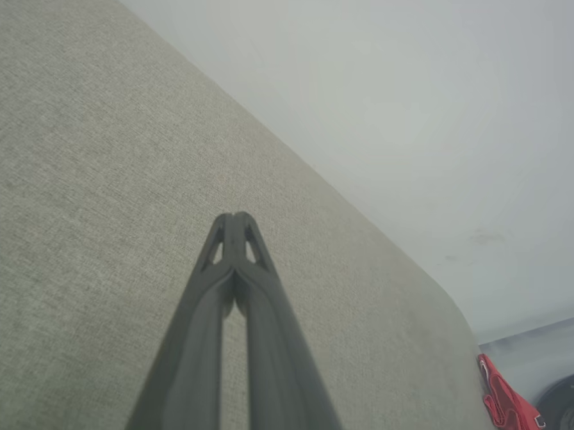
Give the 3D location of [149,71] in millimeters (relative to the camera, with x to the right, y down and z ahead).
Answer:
(-140, -147, 297)

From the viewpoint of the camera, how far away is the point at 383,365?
13.02 inches

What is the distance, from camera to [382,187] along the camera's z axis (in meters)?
0.75

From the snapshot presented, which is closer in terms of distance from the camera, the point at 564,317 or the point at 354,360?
the point at 354,360

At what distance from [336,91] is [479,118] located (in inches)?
11.35

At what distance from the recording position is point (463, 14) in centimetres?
52.8

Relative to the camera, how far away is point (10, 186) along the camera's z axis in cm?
14.5

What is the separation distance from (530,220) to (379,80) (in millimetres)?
538

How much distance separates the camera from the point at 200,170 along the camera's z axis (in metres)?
0.27

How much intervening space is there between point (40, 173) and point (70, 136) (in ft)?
0.12

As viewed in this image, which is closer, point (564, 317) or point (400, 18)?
point (400, 18)

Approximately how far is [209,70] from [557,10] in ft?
1.95

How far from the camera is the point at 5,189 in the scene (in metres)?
0.14

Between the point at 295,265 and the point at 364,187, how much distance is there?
49.4cm

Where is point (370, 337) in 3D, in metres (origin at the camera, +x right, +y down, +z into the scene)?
(0.084, 0.124, 0.337)

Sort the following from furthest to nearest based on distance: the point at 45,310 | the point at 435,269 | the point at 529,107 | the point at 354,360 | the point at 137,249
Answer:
1. the point at 435,269
2. the point at 529,107
3. the point at 354,360
4. the point at 137,249
5. the point at 45,310

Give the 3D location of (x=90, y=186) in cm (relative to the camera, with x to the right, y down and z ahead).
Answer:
(-12.2, -1.8, 18.0)

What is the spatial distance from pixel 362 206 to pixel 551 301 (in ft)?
2.25

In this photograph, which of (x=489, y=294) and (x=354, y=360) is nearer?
(x=354, y=360)

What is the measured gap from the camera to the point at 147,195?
8.28 inches

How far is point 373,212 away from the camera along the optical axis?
80.1cm

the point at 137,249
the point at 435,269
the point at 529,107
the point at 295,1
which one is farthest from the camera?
the point at 435,269

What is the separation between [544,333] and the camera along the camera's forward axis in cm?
105.4
